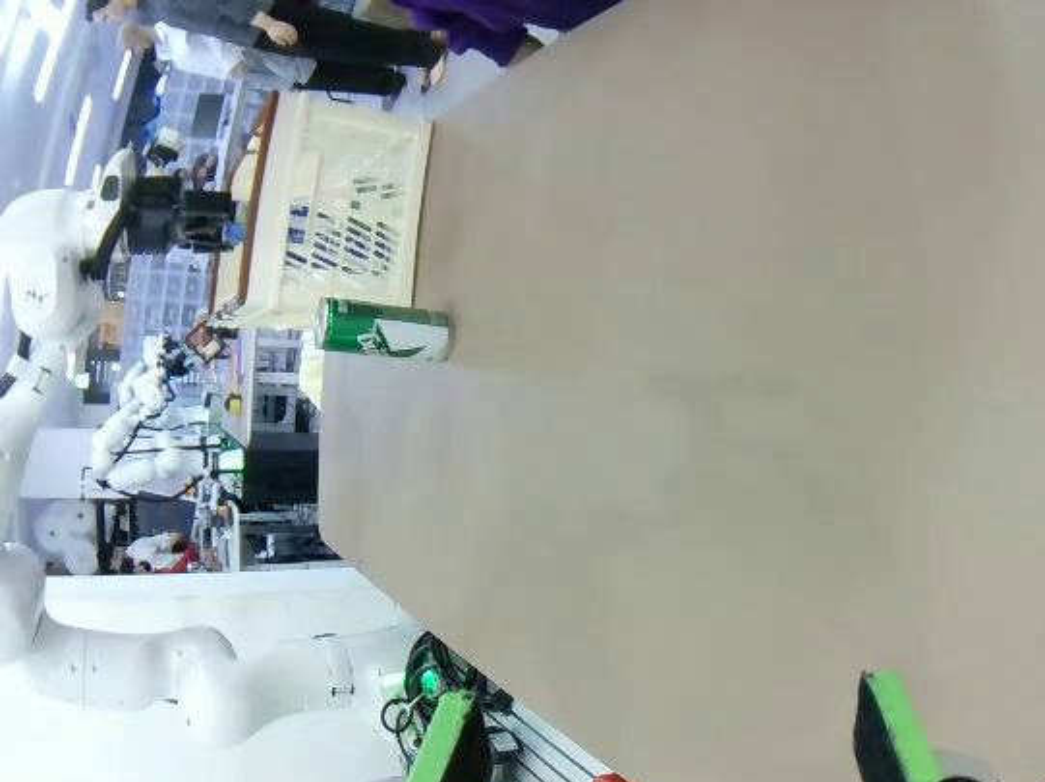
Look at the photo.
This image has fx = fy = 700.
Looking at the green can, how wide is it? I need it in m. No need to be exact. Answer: 0.05 m
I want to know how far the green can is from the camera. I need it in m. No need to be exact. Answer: 0.60 m
